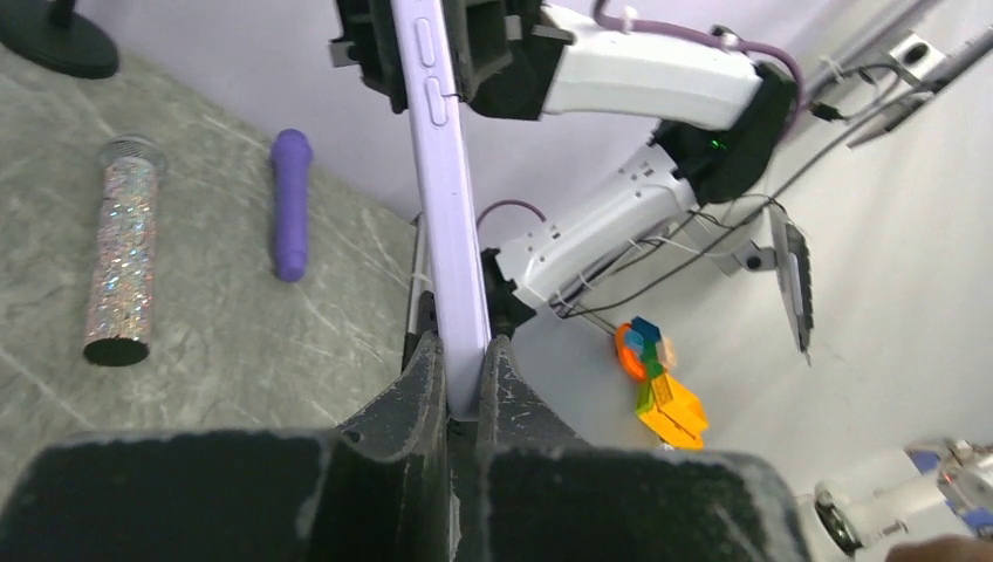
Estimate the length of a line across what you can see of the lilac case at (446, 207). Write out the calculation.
True size ≈ 1.2 cm
Endpoints: (423, 211), (472, 204)
Size in pixels = √((472 - 423)² + (211 - 204)²) = 49 px
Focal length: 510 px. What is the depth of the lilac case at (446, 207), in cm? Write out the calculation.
Depth = focal length × true size / size in pixels = 510 × 1.2 / 49 = 12.5 cm
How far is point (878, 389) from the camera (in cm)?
156.6
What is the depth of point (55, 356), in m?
0.341
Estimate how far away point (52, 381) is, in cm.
33.0
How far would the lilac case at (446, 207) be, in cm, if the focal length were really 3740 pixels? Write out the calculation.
Depth = focal length × true size / size in pixels = 3740 × 1.2 / 49 = 91.6 cm
